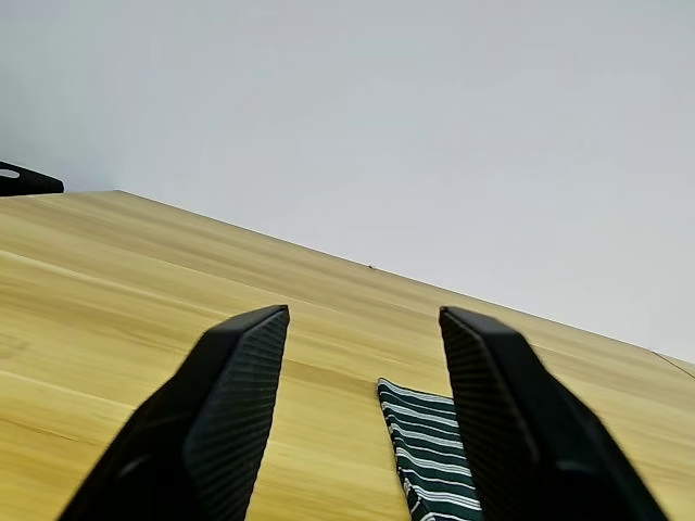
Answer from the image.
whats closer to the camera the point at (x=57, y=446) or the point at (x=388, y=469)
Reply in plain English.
Depth-wise, of the point at (x=57, y=446) and the point at (x=388, y=469), the nearer is the point at (x=57, y=446).
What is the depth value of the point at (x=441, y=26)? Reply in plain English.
Looking through the camera, the point at (x=441, y=26) is about 27.3 inches away.
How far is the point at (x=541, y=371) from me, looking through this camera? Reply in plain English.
Seen from the camera, the point at (x=541, y=371) lies at a depth of 2.5 inches.
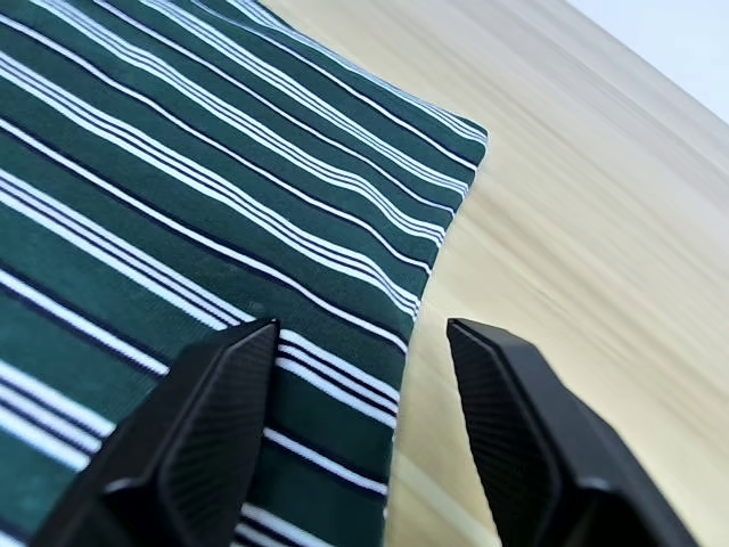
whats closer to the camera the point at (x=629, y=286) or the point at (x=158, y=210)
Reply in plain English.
Depth-wise, of the point at (x=629, y=286) and the point at (x=158, y=210), the nearer is the point at (x=158, y=210).
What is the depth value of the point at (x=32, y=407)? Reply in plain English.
Looking through the camera, the point at (x=32, y=407) is about 2.8 inches away.
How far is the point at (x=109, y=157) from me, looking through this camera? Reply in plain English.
Seen from the camera, the point at (x=109, y=157) lies at a depth of 4.2 inches.
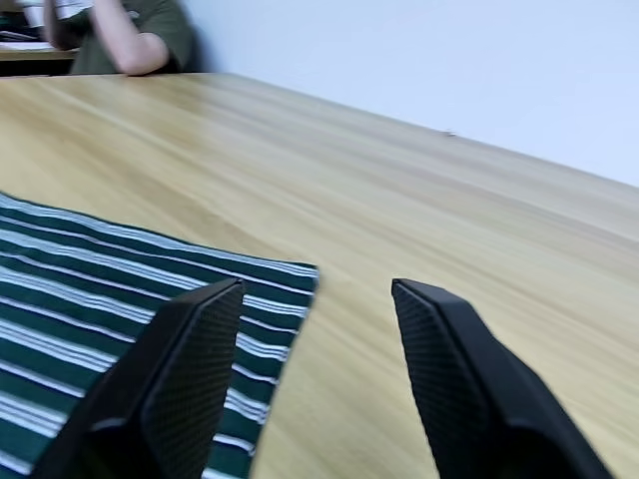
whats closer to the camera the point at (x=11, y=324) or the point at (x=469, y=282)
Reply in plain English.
Depth-wise, of the point at (x=11, y=324) and the point at (x=469, y=282), the nearer is the point at (x=11, y=324).
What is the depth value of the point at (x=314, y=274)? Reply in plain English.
Looking through the camera, the point at (x=314, y=274) is about 9.4 inches away.
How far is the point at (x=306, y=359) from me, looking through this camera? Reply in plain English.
Seen from the camera, the point at (x=306, y=359) lies at a depth of 7.1 inches.
